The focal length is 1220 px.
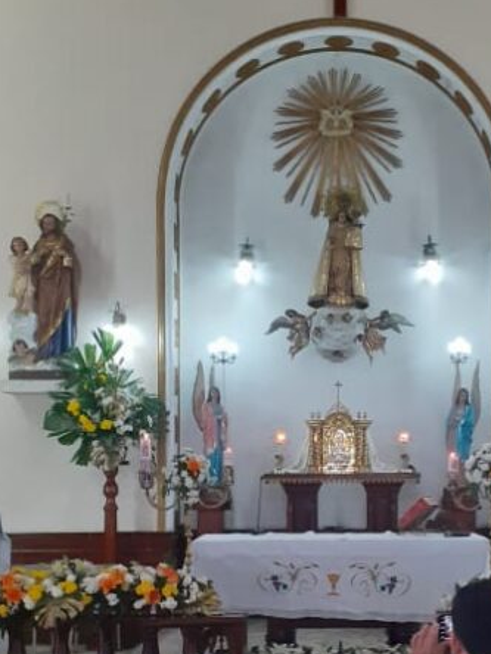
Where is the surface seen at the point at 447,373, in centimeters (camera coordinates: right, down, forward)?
(223, 51, 1338)

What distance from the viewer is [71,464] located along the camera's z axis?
12.7 m

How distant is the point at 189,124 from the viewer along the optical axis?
13.4m

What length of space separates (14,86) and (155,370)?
3.35 metres

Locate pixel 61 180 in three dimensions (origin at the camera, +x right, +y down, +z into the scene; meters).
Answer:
(-1.92, -1.52, 13.24)

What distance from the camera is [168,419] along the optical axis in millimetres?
13033

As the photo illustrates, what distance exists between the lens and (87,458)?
1093 cm

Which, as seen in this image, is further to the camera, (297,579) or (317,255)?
(317,255)

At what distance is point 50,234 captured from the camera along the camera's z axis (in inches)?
503

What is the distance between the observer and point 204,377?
531 inches

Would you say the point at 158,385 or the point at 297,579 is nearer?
the point at 297,579

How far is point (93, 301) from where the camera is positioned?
43.0 ft

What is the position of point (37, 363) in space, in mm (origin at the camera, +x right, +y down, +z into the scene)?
(-2102, 381, 12626)

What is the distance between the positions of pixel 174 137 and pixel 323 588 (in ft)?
19.2

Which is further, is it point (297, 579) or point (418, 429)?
point (418, 429)

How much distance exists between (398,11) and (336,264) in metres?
2.72

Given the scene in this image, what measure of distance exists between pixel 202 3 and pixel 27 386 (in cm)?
444

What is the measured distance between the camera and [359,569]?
29.9 ft

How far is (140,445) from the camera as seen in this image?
37.9 ft

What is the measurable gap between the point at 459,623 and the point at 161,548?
969 cm

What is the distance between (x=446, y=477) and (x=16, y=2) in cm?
682
